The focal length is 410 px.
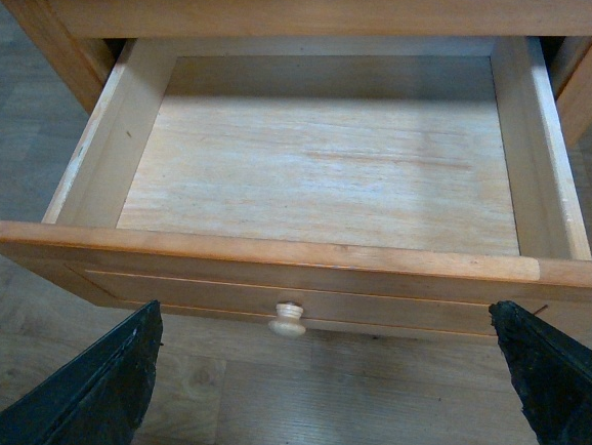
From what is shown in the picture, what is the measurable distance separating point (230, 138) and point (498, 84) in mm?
246

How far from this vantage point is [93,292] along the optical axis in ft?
1.01

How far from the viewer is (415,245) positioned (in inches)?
12.45

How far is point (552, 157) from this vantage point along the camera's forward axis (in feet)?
0.87

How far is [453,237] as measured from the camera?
316mm

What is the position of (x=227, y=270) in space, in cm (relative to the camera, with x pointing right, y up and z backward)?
(-3.8, -2.7, -22.7)

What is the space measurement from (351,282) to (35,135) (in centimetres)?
87.0

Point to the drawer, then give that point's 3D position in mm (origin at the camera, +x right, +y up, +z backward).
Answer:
(268, 258), at (-14, -19, -211)

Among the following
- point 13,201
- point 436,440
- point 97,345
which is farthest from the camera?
point 13,201

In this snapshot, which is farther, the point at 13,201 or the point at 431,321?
the point at 13,201

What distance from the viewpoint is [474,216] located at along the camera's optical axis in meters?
0.32

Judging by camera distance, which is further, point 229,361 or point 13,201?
point 13,201

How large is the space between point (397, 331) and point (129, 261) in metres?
0.19

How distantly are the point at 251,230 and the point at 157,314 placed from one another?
0.24 m

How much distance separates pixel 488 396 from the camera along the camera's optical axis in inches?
20.87

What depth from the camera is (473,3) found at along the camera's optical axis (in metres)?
0.25

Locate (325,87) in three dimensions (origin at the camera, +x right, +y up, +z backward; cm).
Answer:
(2.8, 13.2, -39.8)

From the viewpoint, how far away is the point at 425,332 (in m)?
0.29
